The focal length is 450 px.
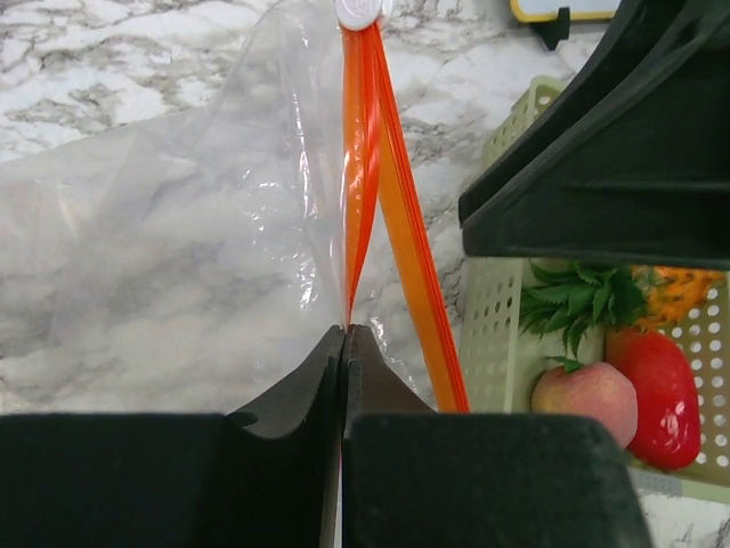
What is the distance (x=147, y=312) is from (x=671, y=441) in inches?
15.49

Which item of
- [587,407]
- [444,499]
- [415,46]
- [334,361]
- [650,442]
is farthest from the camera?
[415,46]

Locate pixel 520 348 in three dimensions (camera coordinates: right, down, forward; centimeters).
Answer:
(12.8, 5.8, 37.7)

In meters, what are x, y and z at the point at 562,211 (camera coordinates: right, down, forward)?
(0.060, -0.021, 0.137)

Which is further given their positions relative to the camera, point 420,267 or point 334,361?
point 420,267

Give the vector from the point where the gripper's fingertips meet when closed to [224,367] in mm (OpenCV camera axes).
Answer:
(-92, 41, 155)

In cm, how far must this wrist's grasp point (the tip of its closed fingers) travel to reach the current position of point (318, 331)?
18.6

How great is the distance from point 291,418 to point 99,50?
1.225 ft

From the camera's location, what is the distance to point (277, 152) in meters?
0.357

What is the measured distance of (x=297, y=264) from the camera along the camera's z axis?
0.339 metres

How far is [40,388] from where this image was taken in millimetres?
268

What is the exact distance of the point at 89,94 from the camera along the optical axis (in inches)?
12.63

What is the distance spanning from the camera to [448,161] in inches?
16.12

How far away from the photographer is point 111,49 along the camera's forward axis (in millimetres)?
334

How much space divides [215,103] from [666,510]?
1.698ft

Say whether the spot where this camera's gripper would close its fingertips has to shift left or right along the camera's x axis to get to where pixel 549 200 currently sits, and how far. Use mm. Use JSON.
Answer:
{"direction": "right", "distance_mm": 63}

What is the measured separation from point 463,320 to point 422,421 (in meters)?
0.348

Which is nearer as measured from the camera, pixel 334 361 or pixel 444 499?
pixel 444 499

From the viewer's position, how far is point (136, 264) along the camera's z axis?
0.303 m

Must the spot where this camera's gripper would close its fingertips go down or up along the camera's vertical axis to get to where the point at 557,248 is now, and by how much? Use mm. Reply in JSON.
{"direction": "up", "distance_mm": 28}

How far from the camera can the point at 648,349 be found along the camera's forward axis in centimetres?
36.3

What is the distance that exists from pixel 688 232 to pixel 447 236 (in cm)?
25.9

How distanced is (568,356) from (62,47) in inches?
18.29

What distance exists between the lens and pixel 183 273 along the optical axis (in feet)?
1.020

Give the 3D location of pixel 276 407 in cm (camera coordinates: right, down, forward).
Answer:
(-1.7, 2.3, 8.1)

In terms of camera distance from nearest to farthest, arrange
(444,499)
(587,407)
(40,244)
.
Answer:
1. (444,499)
2. (40,244)
3. (587,407)

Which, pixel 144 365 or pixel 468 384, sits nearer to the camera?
pixel 144 365
